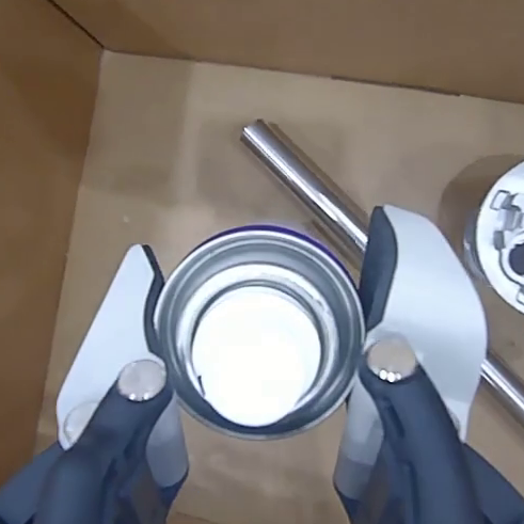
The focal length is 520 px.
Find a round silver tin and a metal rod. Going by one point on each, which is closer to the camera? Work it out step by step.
Round silver tin: at (259, 326), depth ≈ 9.0 cm
Metal rod: at (340, 216), depth ≈ 22.3 cm
Depths: 9.0 < 22.3
Answer: round silver tin
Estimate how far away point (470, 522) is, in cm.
6.5
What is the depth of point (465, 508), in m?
0.066
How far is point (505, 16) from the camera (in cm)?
15.7
